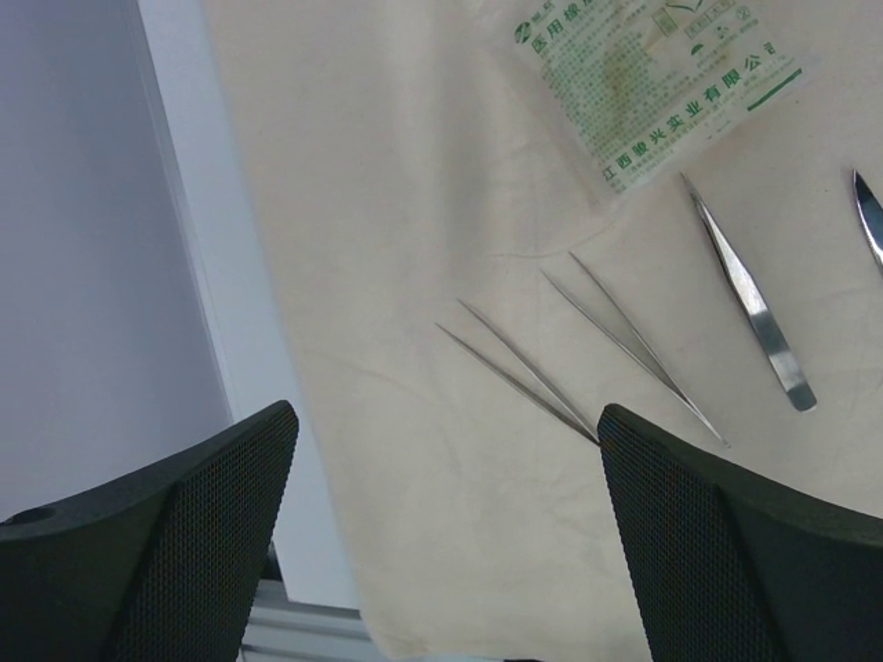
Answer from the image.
With y measured upward from the image's bottom edge, which of the white printed packet at (x=636, y=83) or the thin metal instrument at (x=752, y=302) comes first when sorting by y ascending?

the thin metal instrument

In a horizontally flipped print of this photo, which half, right or left, should you tell a friend to check for the thin metal instrument?

left

Imagine arms parked at each side of the frame. Which arm, right or left, would need to stretch less to reach the white printed packet at (x=636, y=83)?

right

